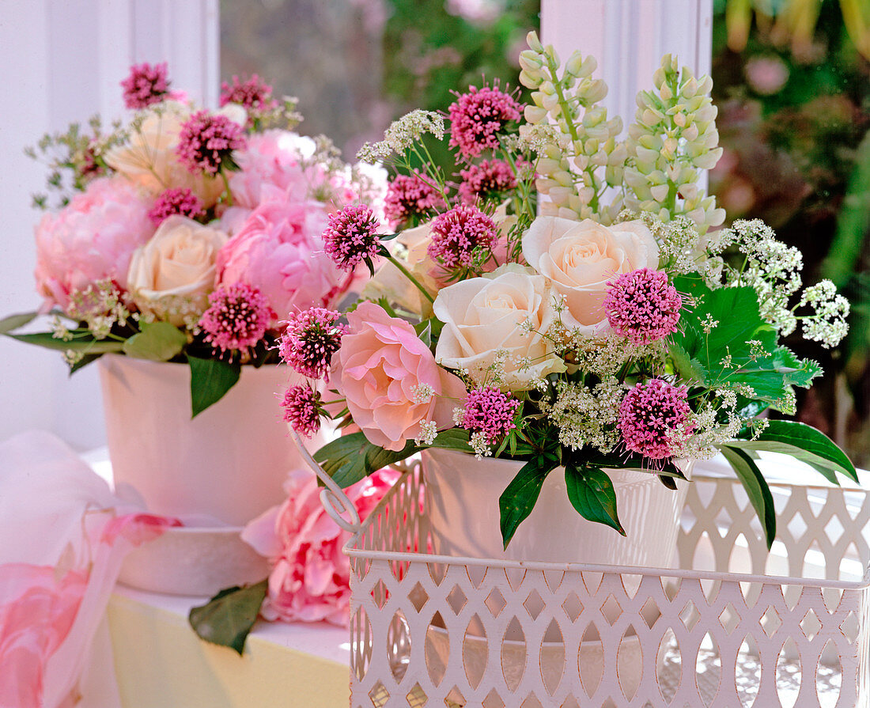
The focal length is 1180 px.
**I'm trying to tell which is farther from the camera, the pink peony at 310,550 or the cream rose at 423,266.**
pink peony

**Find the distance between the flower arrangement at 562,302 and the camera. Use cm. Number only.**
55.8

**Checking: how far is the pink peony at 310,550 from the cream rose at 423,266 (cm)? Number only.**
24.9

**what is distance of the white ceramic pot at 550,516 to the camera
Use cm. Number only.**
59.6

